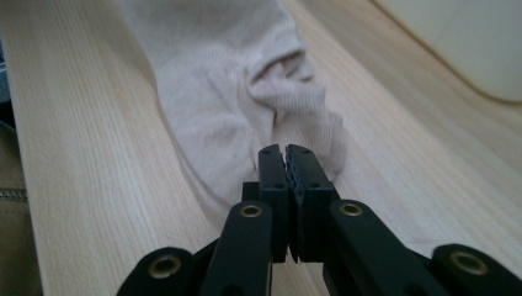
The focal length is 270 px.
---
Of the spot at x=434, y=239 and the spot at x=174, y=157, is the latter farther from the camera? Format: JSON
{"value": true}
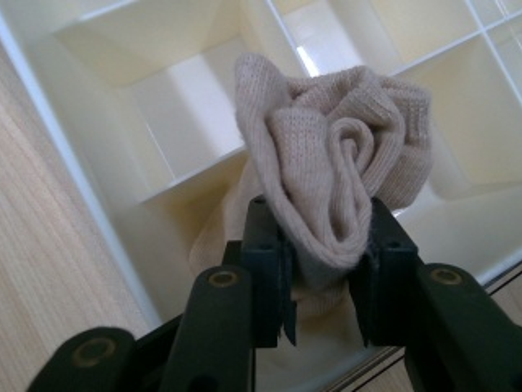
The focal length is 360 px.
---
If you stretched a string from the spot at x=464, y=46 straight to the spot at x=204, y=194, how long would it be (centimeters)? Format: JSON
{"value_cm": 11.4}
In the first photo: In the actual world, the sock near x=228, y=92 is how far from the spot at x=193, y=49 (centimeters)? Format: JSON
{"value_cm": 4.8}
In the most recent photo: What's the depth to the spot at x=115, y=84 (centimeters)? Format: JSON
{"value_cm": 15.3}
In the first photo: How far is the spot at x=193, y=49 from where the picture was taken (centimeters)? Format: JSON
{"value_cm": 16.2}
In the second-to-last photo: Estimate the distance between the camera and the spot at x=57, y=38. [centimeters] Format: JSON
{"value_cm": 18.5}
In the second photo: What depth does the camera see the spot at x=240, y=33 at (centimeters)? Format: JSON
{"value_cm": 16.1}
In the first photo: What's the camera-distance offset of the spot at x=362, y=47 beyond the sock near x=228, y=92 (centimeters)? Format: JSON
{"value_cm": 3.5}
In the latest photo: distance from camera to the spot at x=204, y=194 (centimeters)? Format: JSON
{"value_cm": 15.3}
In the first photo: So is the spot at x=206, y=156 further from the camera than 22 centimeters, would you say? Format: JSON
{"value": false}
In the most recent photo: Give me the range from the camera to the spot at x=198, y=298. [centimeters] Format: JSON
{"value_cm": 6.3}
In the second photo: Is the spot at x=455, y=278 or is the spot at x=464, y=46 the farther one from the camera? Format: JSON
{"value": "spot at x=464, y=46"}
